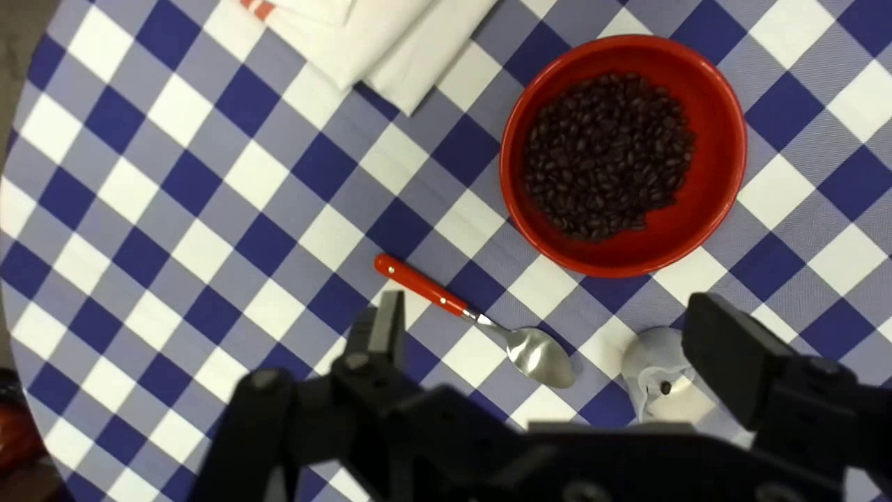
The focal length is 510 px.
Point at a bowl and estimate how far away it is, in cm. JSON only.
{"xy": [633, 253], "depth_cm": 38.2}
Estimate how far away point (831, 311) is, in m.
0.418
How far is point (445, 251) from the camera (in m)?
0.435
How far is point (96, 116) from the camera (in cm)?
43.6
